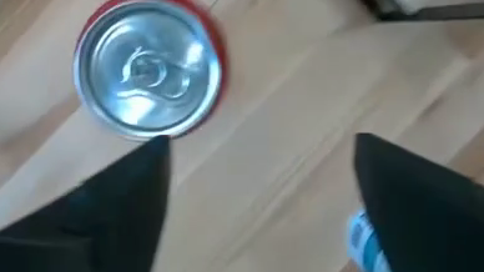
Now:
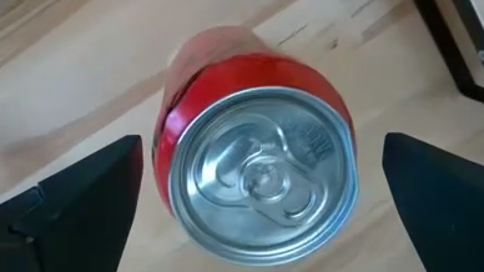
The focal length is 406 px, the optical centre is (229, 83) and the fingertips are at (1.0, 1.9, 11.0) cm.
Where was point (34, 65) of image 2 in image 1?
[12, 68]
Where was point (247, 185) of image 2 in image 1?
[134, 78]
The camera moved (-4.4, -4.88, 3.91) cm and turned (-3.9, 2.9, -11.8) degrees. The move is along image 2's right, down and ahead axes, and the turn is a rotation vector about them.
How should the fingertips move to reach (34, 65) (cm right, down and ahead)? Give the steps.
Match in image 1: (12, 68)
Lens distortion: small
Corrected for the turn = (12, 68) rotated by (3.9, -2.9, 11.8) degrees = (-6, -8)
Disparity in y = -8 − 65 = -73 px
Pixels from centre = -8 − 83 = -91 px
Depth = (focal length × move down − pixels from centre × move ahead) ÷ disparity = (406 × (-4.88) − (-91) × 3.91) ÷ (-73) = (-1981.28 − (-355.81)) ÷ (-73) = -1625.47 ÷ (-73) = 22.3 cm
Right of the camera = (x − centre x) × depth ÷ focal length = (34 − 229) × 22.3 ÷ 406 = -10.7 cm
Down from the camera = (y − centre y) × depth ÷ focal length = (65 − 83) × 22.3 ÷ 406 = -1.0 cm
From the fingertips = (right, down, depth) − fingertips = (-10.7, -1.0, 22.3) − (1.0, 1.9, 11.0) = (-11.7, -2.9, 11.3) cm
Between the fingers? no
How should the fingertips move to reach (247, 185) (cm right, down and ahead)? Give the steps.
Match in image 1: (134, 78)
Lens distortion: small
Corrected for the turn = (134, 78) rotated by (3.9, -2.9, 11.8) degrees = (118, 28)
Disparity in y = 28 − 185 = -157 px
Pixels from centre = 28 − 83 = -55 px
Depth = (focal length × move down − pixels from centre × move ahead) ÷ disparity = (406 × (-4.88) − (-55) × 3.91) ÷ (-157) = (-1981.28 − (-215.05)) ÷ (-157) = -1766.23 ÷ (-157) = 11.2 cm
Right of the camera = (x − centre x) × depth ÷ focal length = (247 − 229) × 11.2 ÷ 406 = 0.5 cm
Down from the camera = (y − centre y) × depth ÷ focal length = (185 − 83) × 11.2 ÷ 406 = 2.8 cm
From the fingertips = (right, down, depth) − fingertips = (0.5, 2.8, 11.2) − (1.0, 1.9, 11.0) = (-0.5, 0.9, 0.2) cm
Between the fingers? yes
